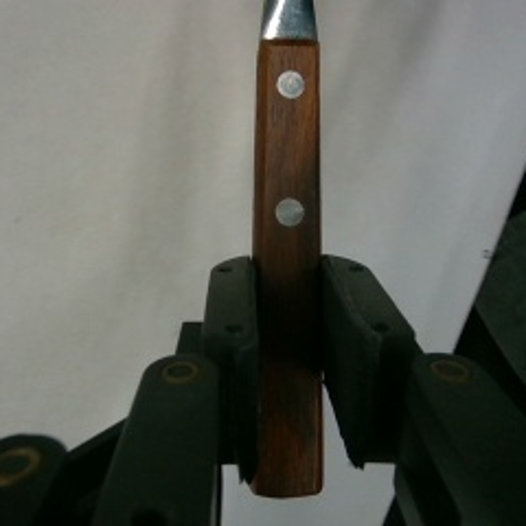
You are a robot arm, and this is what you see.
Question: What's the biggest dimension of the dark wooden handle in meters? Number only.
Answer: 0.083

Question: Measure the width of the dark wooden handle from the image. Use meters. Number only.
Answer: 0.011

Question: Camera-to-dark wooden handle range in meters? Number only.
Answer: 0.089

